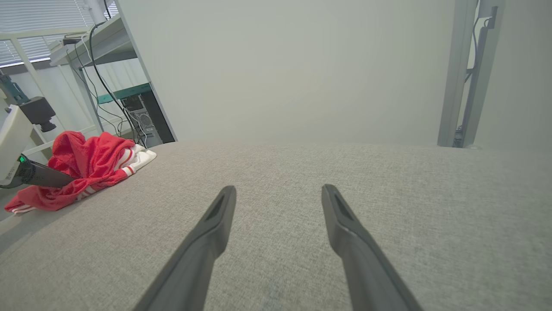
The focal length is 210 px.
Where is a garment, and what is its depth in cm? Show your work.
Pixel: (86, 163)
Endpoints: (60, 134), (87, 196)
Size in the image = sqrt((87 - 60)^2 + (196 - 134)^2) = 68 px
Actual size: about 10.0 cm
Depth = focal length * actual size / size in the image = 210 * 10.0 / 68 = 30.9 cm
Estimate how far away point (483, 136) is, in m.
0.441
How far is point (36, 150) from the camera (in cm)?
154.7
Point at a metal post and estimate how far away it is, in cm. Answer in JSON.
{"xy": [457, 73], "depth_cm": 41.4}
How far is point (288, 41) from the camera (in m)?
0.540
